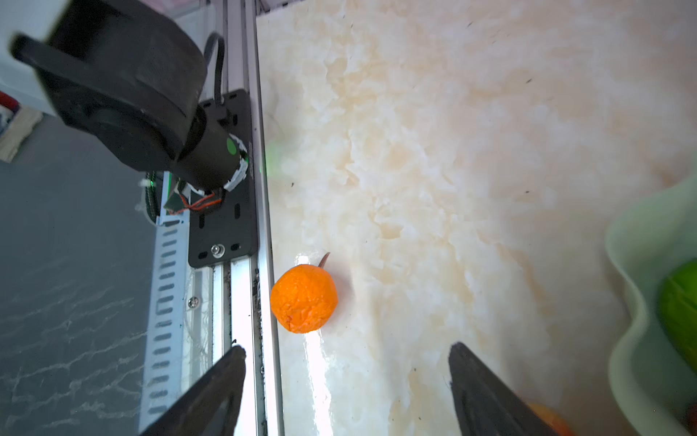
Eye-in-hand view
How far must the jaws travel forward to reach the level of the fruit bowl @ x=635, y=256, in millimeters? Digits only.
55
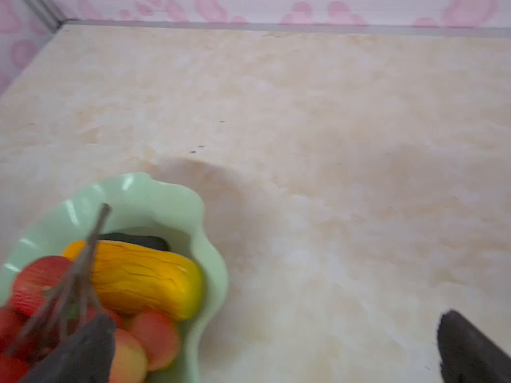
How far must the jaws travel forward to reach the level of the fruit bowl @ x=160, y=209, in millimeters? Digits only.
195
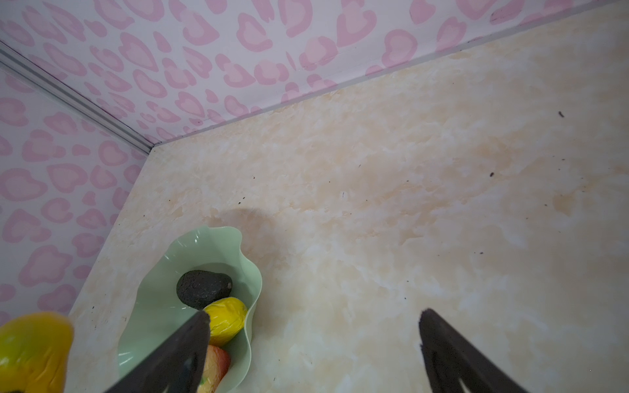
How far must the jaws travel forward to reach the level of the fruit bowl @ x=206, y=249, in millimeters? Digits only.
204
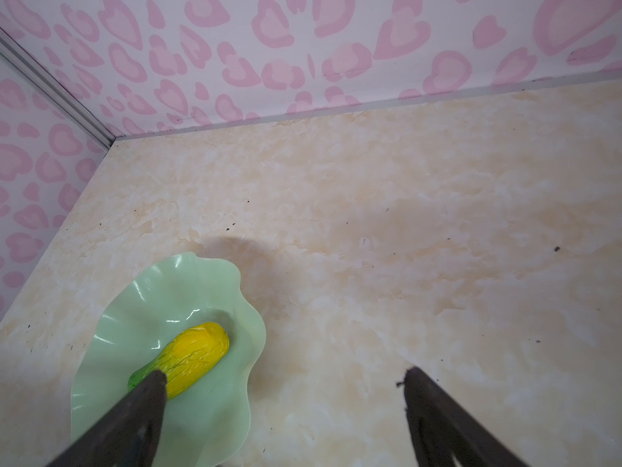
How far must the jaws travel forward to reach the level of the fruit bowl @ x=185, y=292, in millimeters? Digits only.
205
